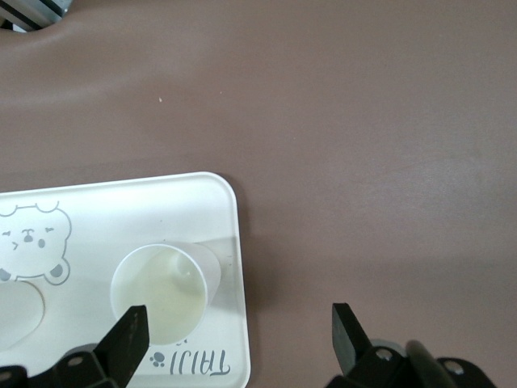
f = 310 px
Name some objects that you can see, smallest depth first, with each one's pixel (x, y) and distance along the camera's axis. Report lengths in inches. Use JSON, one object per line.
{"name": "white plastic cup", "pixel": [176, 283], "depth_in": 12.4}
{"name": "white tray", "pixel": [86, 231], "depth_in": 13.1}

